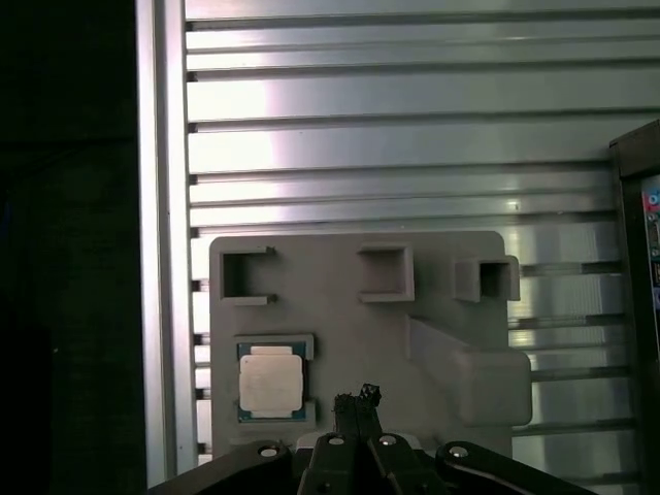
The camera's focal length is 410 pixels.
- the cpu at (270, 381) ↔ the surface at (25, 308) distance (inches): 46.1
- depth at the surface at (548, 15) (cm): 31.5
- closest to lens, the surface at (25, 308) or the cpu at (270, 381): cpu at (270, 381)
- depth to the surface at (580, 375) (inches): 12.1
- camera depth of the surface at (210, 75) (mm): 312
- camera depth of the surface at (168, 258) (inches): 12.1
